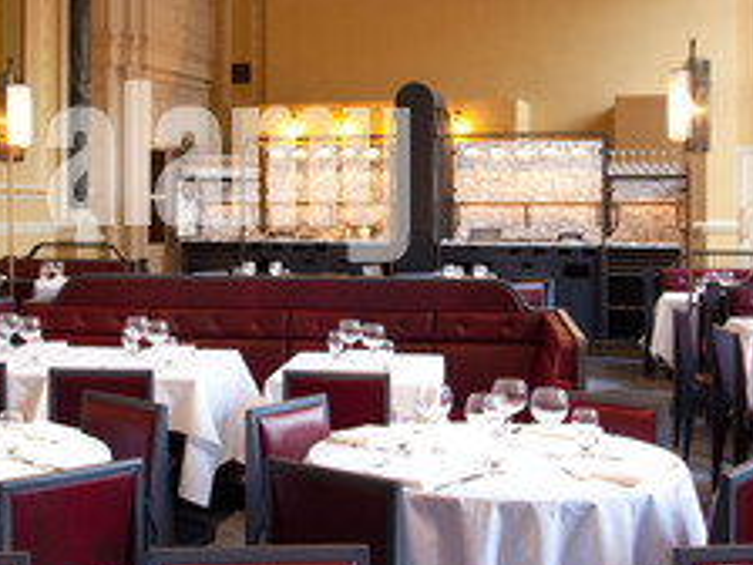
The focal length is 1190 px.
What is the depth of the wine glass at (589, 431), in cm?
335.9
